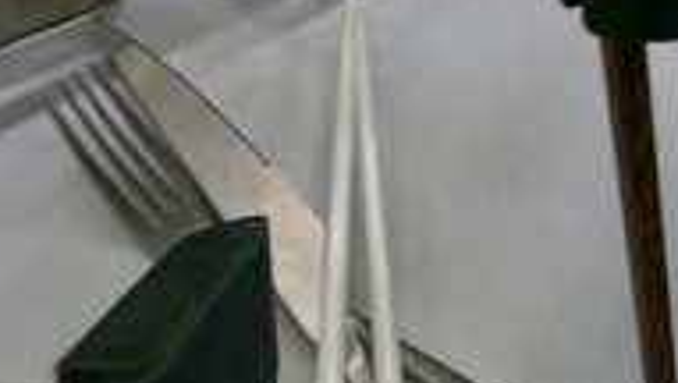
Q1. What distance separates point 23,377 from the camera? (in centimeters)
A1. Maybe 17.6 cm.

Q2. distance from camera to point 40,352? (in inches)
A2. Somewhere near 7.1 in.

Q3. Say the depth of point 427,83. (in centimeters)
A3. It's about 27.5 cm away.

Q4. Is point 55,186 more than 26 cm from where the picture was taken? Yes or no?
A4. no

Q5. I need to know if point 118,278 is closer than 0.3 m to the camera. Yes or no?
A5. yes

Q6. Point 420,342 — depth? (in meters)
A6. It's 0.208 m away.

